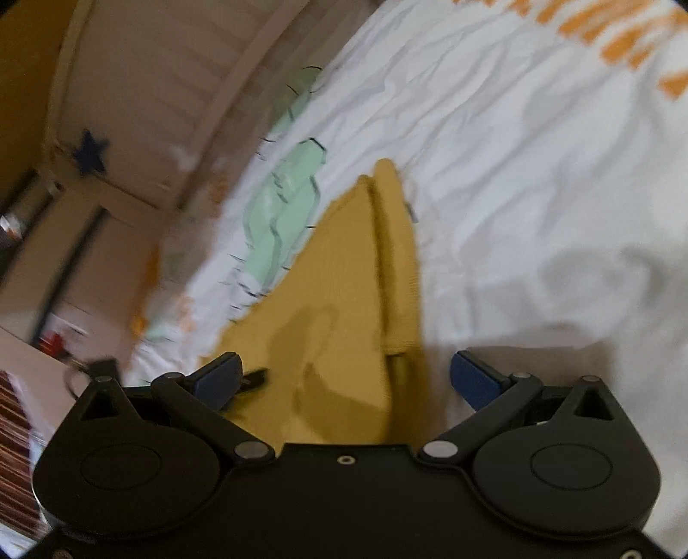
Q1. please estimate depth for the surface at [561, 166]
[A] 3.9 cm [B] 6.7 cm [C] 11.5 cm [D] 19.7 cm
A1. C

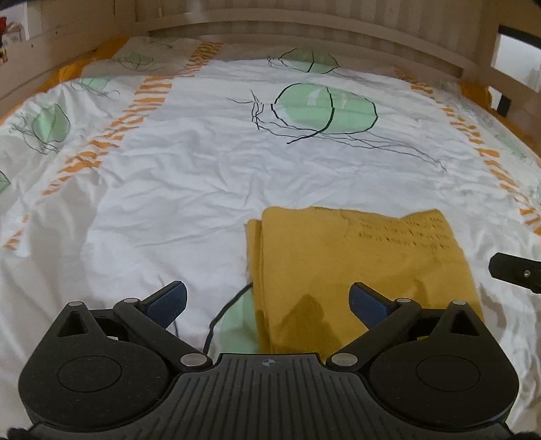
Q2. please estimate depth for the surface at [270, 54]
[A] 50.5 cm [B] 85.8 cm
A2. B

